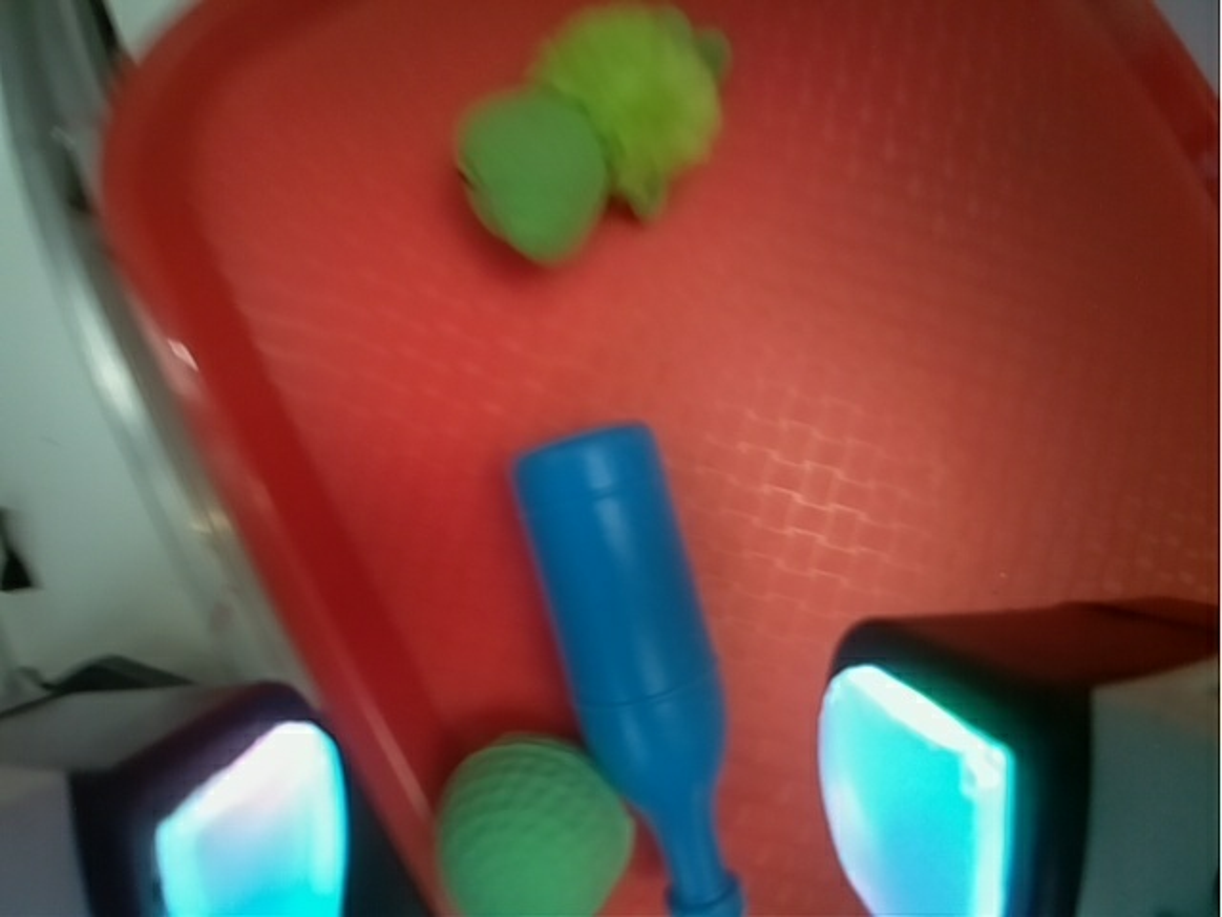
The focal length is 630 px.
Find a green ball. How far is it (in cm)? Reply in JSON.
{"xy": [531, 826], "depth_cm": 11.8}
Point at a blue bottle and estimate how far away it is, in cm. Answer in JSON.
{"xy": [596, 511], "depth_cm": 12.4}
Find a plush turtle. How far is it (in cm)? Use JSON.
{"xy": [617, 106], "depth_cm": 12.7}
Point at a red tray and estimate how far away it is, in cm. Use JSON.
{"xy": [909, 335], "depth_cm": 15.4}
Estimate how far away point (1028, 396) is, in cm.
15.2
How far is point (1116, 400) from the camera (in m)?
0.152
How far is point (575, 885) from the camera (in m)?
0.117
